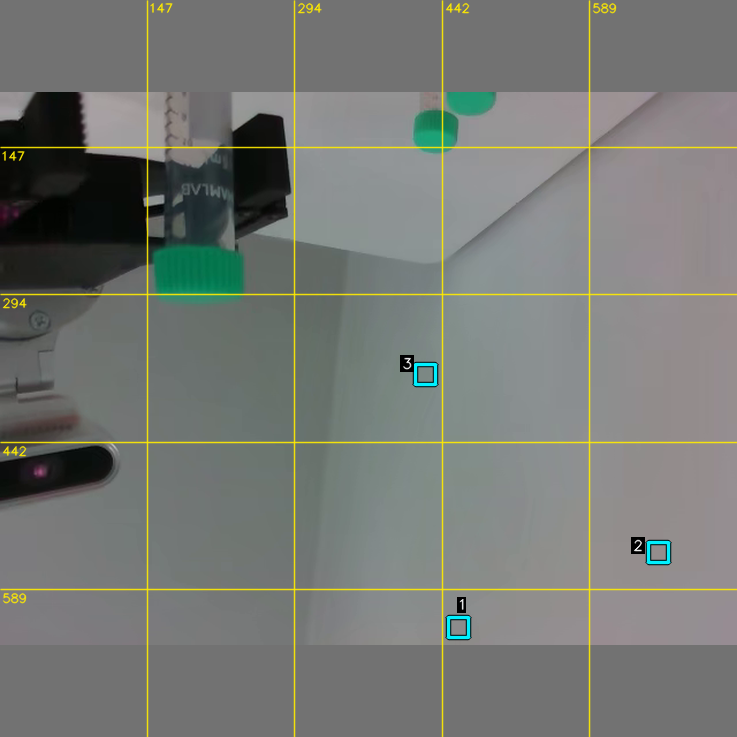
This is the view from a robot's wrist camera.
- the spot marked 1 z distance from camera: 65.1 centimeters.
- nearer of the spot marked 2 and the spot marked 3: The spot marked 2.
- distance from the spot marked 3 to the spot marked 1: 28.2 centimeters.
